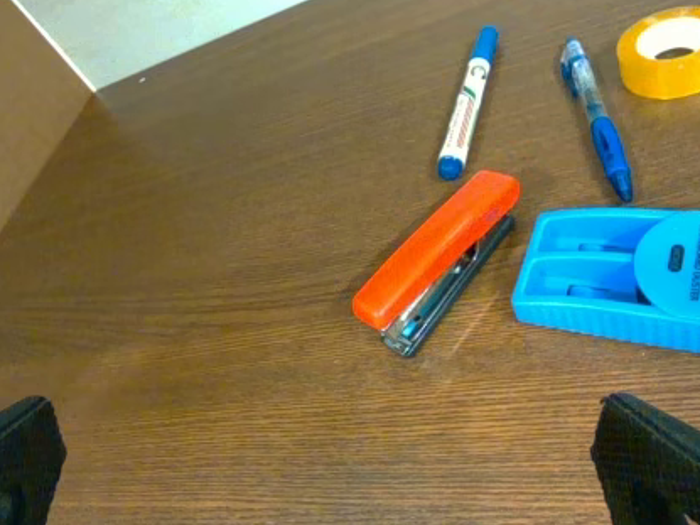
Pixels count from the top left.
In a horizontally flipped copy of this photo, which side of the orange stapler would the yellow tape roll be on: right or left?
a: right
b: left
Answer:
b
If the orange stapler should be pushed toward the yellow tape roll, do the fingers go on its left or right side in the camera image?
a: right
b: left
Answer:
b
